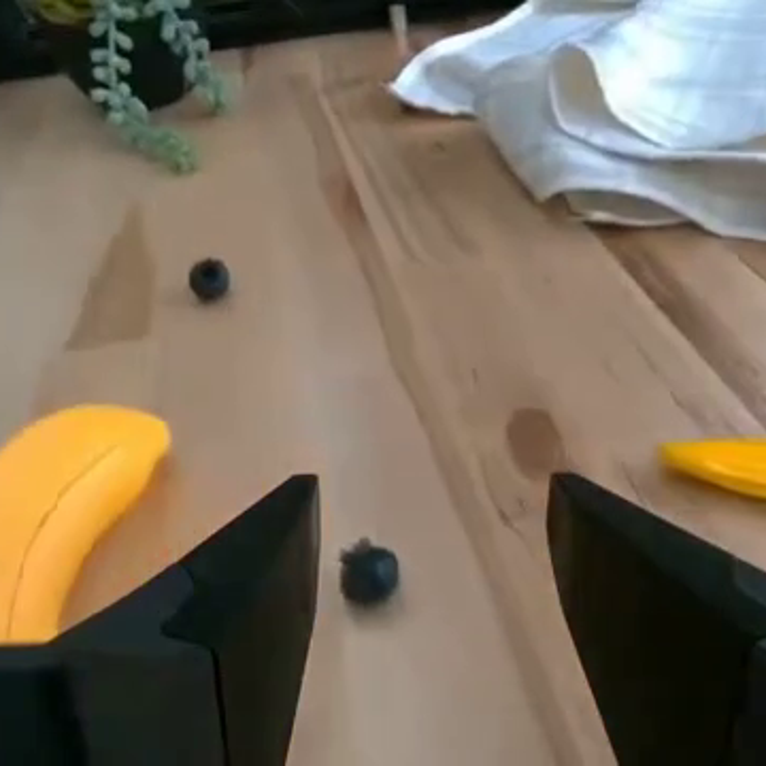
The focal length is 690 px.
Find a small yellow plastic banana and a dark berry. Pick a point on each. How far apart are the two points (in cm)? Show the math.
Small yellow plastic banana: at (7, 543), depth ~ 15.3 cm
Dark berry: at (371, 571), depth ~ 16.3 cm
Difference in the image plane ~ 8.2 cm
Depth difference = 16.3 - 15.3 = 1.0 cm
Straight-line distance = sqrt(difference in the image plane**2 + depth difference**2) = sqrt(8.2**2 + 1.0**2) = 8.3 cm
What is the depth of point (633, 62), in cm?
35.9
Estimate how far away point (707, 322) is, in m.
0.24
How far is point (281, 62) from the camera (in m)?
0.49
